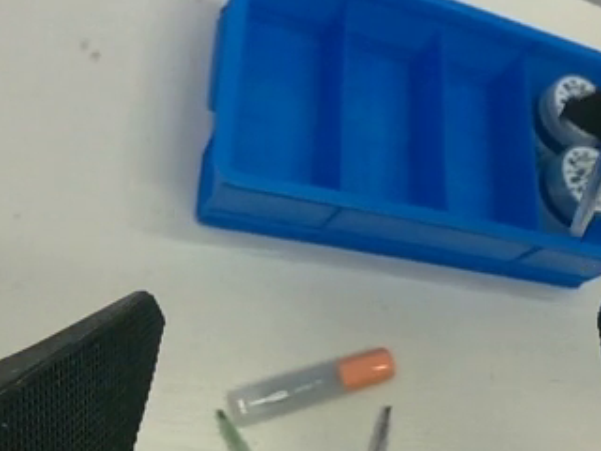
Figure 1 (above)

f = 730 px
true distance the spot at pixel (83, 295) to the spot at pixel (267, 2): 10 inches.
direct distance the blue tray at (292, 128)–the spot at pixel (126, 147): 5 inches.
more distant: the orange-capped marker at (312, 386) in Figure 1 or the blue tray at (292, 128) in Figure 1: The blue tray.
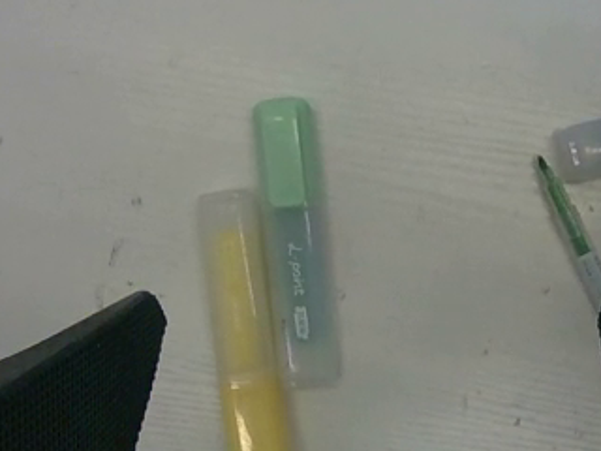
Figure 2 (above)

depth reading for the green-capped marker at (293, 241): 12 inches.
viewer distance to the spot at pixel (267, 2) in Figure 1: 23 inches.
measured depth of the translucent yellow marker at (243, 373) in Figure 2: 12 inches.
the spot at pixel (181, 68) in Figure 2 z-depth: 12 inches.
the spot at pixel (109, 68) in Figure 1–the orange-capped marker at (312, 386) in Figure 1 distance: 11 inches.
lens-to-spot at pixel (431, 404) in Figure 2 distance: 12 inches.
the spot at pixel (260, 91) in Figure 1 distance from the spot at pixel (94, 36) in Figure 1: 5 inches.
